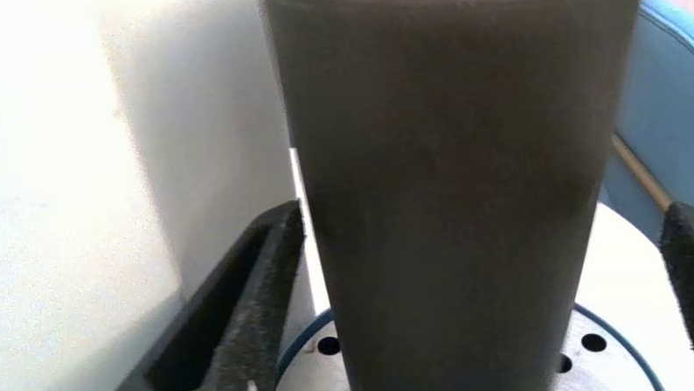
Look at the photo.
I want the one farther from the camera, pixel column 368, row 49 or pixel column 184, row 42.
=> Pixel column 184, row 42 is farther.
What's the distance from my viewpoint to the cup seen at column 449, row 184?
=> About 4.0 in.
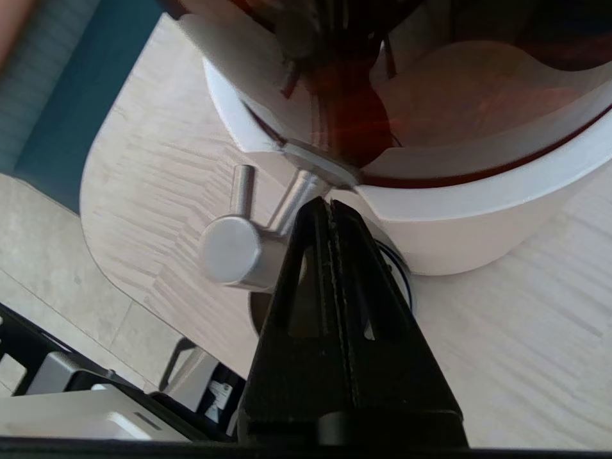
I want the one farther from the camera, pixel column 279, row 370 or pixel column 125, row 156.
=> Pixel column 125, row 156 is farther.
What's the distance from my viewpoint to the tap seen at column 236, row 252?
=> About 5.7 in.
